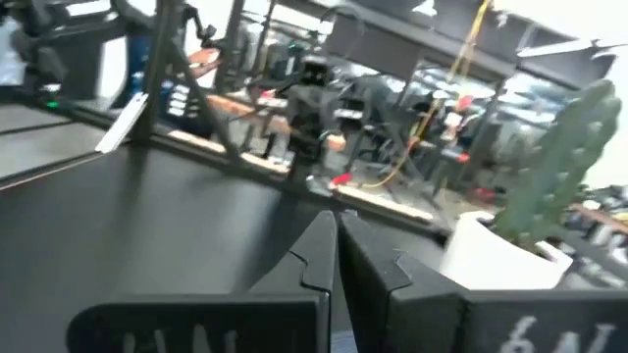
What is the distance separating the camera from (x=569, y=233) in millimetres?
3055

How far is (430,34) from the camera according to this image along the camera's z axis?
12.703ft

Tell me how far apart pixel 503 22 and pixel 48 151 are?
4675 millimetres

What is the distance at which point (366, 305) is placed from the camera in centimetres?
7.2

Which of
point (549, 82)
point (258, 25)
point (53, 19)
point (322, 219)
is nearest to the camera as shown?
point (322, 219)

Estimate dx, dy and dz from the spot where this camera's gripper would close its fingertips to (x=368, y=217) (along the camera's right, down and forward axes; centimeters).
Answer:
(11.8, 8.0, 61.3)

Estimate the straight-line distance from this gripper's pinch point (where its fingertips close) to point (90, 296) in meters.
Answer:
0.285

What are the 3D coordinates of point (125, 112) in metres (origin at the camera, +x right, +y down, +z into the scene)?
(-0.375, -0.124, 0.635)

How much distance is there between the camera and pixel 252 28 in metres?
3.501

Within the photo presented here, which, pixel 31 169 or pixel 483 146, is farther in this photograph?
pixel 483 146

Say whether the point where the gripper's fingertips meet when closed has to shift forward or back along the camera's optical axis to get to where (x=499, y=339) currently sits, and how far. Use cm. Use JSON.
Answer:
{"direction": "back", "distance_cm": 7.3}

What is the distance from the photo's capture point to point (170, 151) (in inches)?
27.57

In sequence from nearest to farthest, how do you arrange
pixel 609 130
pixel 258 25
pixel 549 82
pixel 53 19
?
pixel 609 130 < pixel 53 19 < pixel 258 25 < pixel 549 82

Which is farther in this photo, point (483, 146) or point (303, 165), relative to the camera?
point (483, 146)

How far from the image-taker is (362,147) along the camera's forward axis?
4.360 m

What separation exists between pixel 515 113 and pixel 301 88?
4527 millimetres

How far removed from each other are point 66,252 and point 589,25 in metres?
4.701

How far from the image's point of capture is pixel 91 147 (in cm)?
58.4

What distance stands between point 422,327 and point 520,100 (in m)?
4.918

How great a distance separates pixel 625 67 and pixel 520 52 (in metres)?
1.225

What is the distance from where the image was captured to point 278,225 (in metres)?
0.538

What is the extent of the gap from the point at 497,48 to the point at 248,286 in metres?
4.595

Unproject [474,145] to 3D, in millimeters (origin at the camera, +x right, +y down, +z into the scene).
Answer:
(2177, -379, 4241)

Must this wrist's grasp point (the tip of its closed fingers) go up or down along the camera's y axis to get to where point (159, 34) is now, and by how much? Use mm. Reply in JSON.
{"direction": "up", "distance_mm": 297}

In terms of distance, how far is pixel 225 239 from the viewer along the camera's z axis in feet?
1.448

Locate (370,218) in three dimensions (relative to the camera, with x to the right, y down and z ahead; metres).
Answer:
(0.133, 0.100, 0.721)

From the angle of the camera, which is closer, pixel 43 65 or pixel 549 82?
pixel 43 65
